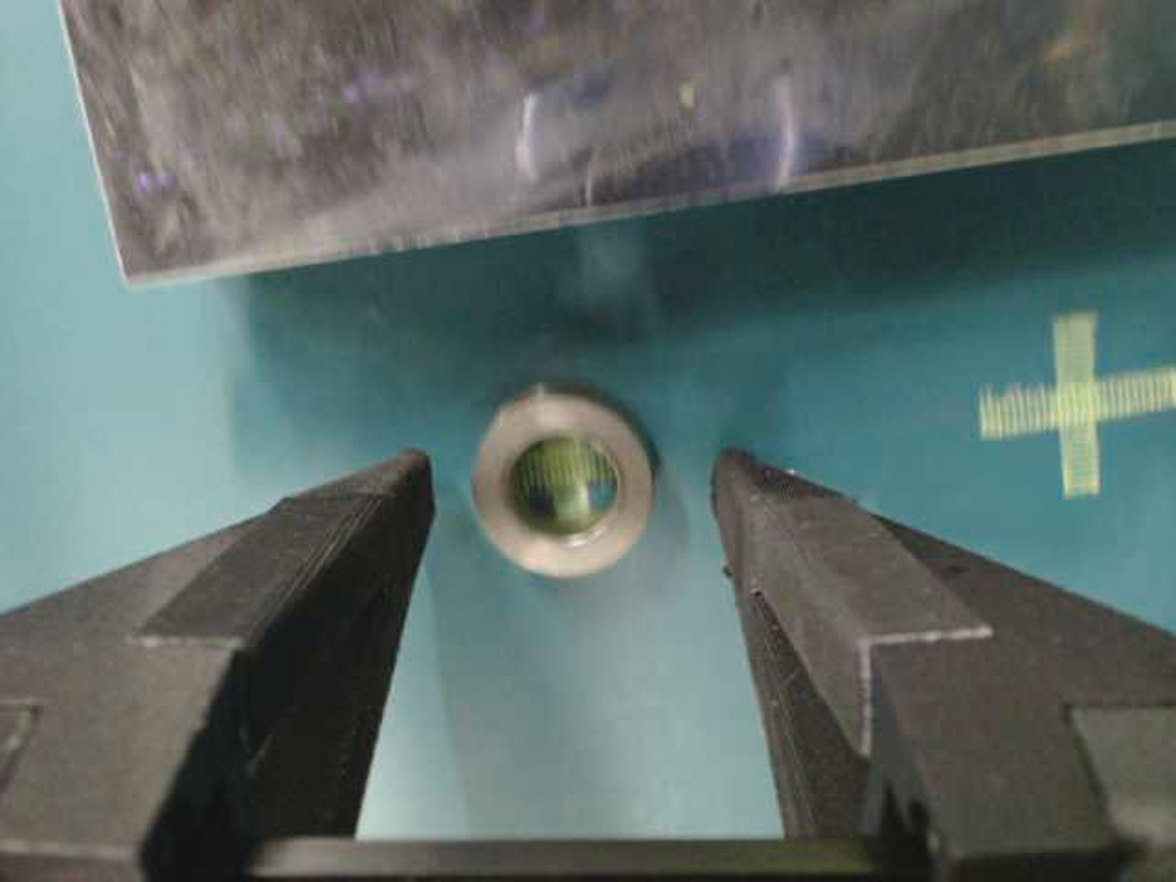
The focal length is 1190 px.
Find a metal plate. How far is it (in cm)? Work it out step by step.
Pixel: (607, 113)
Opposite edges: (90, 141), (1143, 141)
Span in the image = 1143 - 90 = 1053 px
True span ≈ 12.0 cm
Distance from the camera = focal length × true span / span in the image = 1190 × 12.0 / 1053 = 13.6 cm
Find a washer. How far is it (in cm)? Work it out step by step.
Pixel: (565, 482)
Opposite edges: (523, 567), (605, 402)
Span in the image = √((605 - 523)² + (567 - 402)²) = 184 px
True span ≈ 2.6 cm
Distance from the camera = focal length × true span / span in the image = 1190 × 2.6 / 184 = 16.8 cm
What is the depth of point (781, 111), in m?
0.135
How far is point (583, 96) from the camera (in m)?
0.136
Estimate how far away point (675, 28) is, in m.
0.134
